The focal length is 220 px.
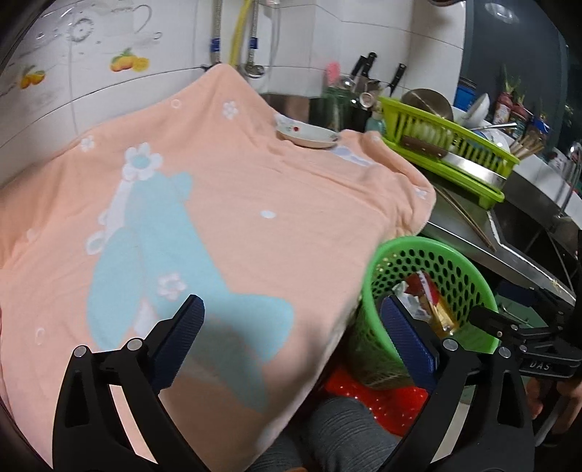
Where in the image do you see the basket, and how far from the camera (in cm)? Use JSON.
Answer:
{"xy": [454, 268], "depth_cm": 35.3}

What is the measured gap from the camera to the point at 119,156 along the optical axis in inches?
13.73

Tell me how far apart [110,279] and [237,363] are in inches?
7.59

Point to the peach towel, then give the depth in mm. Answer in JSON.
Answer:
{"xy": [254, 181], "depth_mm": 397}

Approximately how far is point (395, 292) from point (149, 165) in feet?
1.802

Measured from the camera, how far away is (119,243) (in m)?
0.254

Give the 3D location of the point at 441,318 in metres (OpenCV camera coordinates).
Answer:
(0.257, 0.145, 0.305)

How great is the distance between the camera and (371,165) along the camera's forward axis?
52.4 centimetres

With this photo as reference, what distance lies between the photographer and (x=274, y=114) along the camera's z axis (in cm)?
59.8

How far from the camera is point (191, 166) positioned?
0.434 metres

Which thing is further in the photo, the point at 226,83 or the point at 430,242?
the point at 226,83

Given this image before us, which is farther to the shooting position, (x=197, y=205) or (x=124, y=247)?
(x=197, y=205)

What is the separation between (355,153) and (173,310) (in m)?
0.561

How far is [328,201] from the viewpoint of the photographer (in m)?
0.361

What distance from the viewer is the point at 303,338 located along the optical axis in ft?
0.636

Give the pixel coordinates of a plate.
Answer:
(309, 136)

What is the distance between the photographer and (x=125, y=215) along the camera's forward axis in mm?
302

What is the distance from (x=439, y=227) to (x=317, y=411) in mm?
380

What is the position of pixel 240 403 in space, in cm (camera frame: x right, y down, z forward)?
(-4.3, 13.8, 14.2)

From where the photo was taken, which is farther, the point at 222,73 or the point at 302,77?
the point at 302,77
